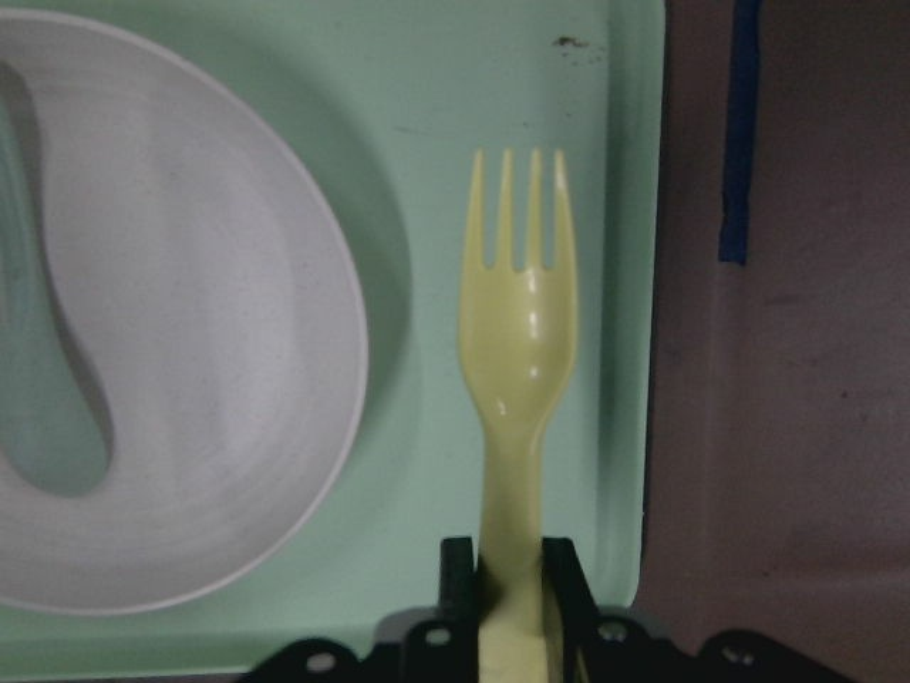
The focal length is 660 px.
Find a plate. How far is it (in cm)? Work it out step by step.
Position in the image: (206, 288)
Opposite edges: (183, 60), (183, 599)
Size in pixels = 599 - 60 = 539 px
True size ≈ 18.1 cm
Depth = focal length · true size / size in pixels = 660 · 18.1 / 539 = 22.2 cm
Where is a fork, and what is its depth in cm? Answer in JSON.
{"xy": [519, 312], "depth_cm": 15.6}
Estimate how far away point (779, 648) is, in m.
0.107
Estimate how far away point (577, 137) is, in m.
0.224
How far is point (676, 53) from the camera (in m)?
0.219
